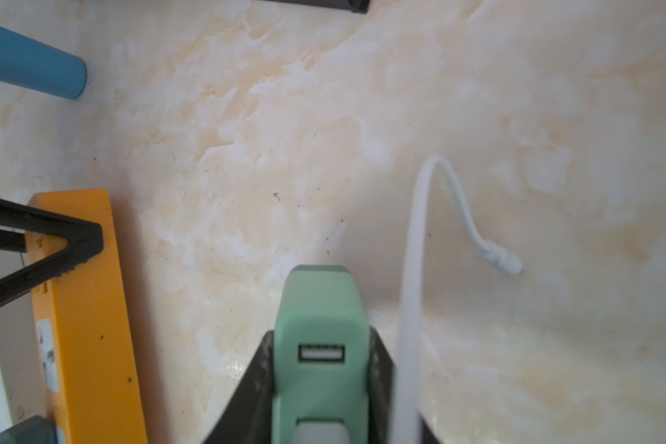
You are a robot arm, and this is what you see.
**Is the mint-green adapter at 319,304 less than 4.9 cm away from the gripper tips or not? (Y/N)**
Y.

